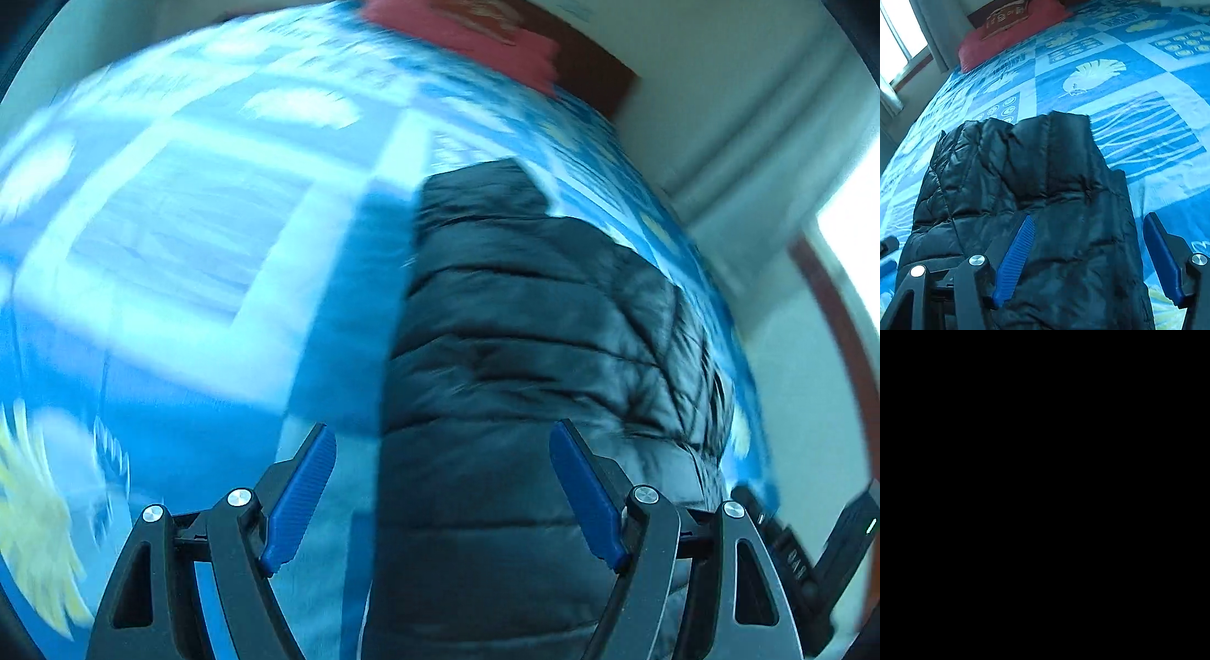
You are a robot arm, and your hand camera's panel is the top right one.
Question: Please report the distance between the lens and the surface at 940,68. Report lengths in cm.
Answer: 161.3 centimeters.

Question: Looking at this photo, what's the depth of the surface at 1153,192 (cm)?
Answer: 18.9 centimeters.

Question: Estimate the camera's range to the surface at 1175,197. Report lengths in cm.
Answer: 17.2 centimeters.

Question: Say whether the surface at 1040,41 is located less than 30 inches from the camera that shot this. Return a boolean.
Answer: False

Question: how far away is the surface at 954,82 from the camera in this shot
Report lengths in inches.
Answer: 50.3 inches.

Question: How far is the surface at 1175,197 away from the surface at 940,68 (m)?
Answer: 1.995 meters.

